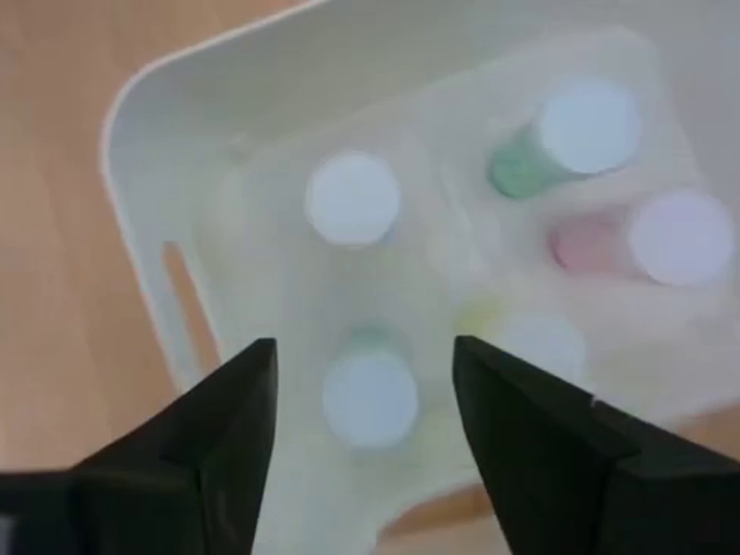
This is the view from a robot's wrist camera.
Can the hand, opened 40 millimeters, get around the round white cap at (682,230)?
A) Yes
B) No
A) Yes
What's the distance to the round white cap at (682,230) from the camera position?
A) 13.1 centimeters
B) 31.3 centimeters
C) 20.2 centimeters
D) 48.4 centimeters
A) 13.1 centimeters
